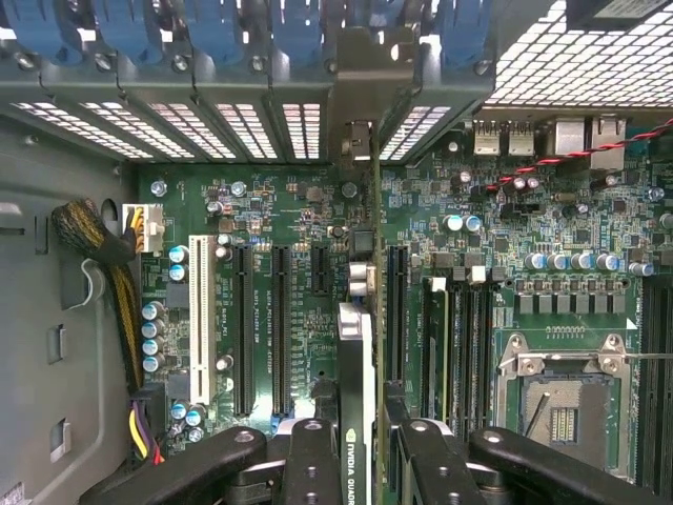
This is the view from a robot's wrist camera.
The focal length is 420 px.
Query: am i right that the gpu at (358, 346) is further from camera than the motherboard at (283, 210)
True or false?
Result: False
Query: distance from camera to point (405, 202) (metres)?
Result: 0.225 m
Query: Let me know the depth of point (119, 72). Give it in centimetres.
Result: 11.0 cm
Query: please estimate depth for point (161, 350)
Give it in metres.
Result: 0.221 m
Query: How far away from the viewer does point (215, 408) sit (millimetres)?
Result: 224 mm
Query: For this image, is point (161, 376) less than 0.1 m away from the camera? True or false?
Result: False
